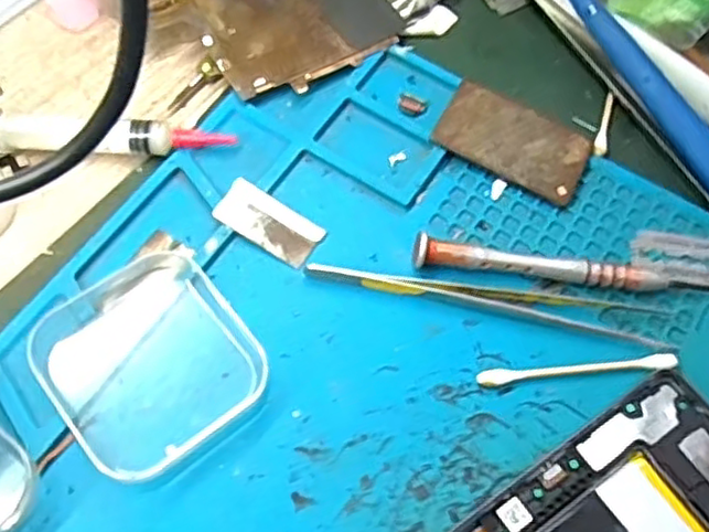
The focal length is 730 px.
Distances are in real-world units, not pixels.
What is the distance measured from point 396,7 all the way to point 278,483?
0.21 metres

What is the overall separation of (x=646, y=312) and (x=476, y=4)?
0.541 feet

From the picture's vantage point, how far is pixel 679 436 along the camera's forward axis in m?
0.25

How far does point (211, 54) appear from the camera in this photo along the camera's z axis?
307 mm

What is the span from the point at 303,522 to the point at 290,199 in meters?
0.12

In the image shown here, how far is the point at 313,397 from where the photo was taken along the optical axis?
25.0cm

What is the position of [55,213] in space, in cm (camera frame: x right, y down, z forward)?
(-11.5, -2.0, 27.7)

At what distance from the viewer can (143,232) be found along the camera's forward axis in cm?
27.2

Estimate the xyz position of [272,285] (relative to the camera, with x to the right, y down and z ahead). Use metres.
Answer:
(-0.030, 0.007, 0.268)

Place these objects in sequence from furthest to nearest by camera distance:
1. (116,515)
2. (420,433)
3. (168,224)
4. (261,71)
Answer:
(261,71) > (168,224) > (420,433) > (116,515)

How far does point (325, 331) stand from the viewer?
0.26 metres

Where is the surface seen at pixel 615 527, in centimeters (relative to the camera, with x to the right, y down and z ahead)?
(8.1, 8.1, 23.3)

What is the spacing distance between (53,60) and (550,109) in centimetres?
21.8

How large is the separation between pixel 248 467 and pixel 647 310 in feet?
0.51

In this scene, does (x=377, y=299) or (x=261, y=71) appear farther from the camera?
(x=261, y=71)

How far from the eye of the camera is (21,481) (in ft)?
0.73

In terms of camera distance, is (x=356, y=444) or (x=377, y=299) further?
(x=377, y=299)

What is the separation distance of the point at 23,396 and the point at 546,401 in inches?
6.96

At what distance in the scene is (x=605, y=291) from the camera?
0.911 ft

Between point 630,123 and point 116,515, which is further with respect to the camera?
point 630,123

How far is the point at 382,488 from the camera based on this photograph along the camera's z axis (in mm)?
238

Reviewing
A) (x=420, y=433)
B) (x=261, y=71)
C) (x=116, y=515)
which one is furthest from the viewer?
(x=261, y=71)

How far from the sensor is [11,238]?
0.27 metres
